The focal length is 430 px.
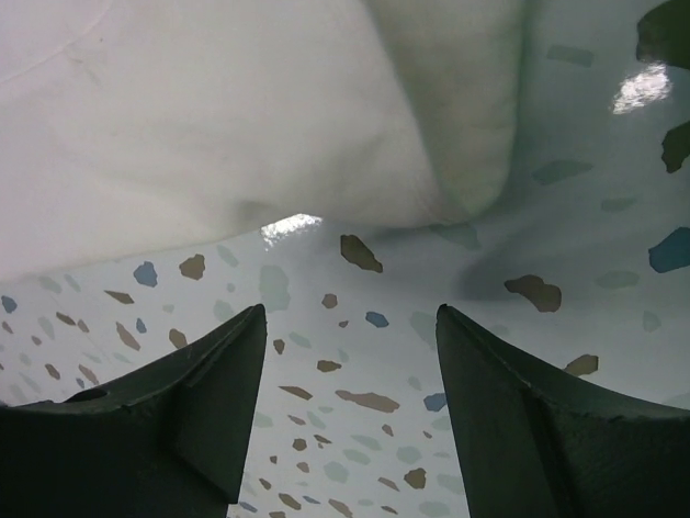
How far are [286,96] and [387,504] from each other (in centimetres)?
23.1

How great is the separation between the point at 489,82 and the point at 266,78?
6.8 centimetres

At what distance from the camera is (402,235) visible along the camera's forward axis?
15.0 cm

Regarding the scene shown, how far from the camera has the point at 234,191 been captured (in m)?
0.17

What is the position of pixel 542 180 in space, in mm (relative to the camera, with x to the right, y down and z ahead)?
(57, -23, 124)

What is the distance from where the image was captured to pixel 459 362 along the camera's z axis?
11.8 cm

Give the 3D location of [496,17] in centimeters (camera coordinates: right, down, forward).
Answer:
(3.8, -6.1, 10.7)

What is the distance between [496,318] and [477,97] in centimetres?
7.8

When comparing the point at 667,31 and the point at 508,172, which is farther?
the point at 508,172

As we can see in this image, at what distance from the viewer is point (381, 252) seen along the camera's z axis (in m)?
0.16

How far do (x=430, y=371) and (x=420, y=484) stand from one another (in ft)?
0.29

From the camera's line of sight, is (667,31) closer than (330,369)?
Yes

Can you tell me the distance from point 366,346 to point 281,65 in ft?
0.38

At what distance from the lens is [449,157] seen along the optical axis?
0.13 metres

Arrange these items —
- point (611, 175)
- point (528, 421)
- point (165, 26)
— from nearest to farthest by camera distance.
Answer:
1. point (528, 421)
2. point (611, 175)
3. point (165, 26)

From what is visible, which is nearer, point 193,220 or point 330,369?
point 193,220

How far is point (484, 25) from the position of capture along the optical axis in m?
0.11

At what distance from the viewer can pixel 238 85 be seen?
14.1cm

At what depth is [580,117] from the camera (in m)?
0.11

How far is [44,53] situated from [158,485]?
0.544ft

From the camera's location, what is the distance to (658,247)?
4.82 inches

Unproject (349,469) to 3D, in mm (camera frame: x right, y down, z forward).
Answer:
(3, 120, 244)

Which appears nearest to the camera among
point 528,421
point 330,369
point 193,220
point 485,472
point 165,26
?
point 528,421
